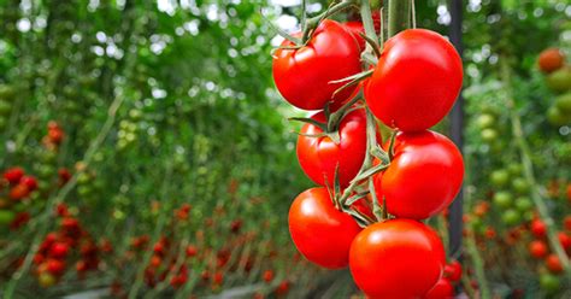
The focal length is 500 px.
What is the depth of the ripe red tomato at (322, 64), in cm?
44.9
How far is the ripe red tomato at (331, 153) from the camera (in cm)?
45.1
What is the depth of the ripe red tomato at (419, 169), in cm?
40.8
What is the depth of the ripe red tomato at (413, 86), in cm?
39.6
